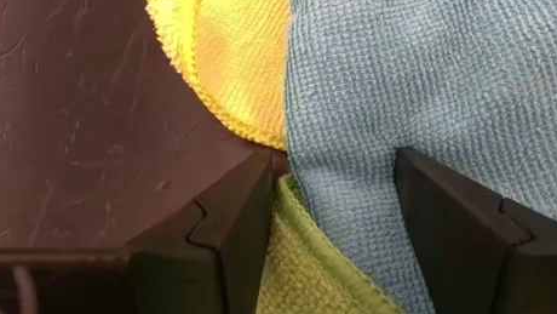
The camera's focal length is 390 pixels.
Query: does the gripper need to shift right to line up with the cloth seen at (487, 47)
(yes/no)
Result: yes
